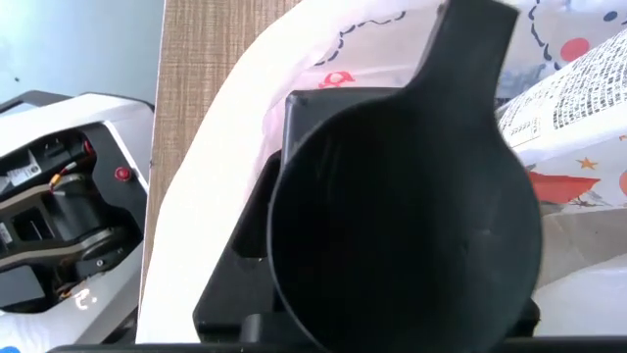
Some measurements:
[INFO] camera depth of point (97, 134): 68 centimetres
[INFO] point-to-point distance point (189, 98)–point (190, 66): 2 centimetres
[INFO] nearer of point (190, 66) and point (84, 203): point (190, 66)
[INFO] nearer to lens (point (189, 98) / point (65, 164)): point (189, 98)
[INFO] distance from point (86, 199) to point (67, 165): 9 centimetres
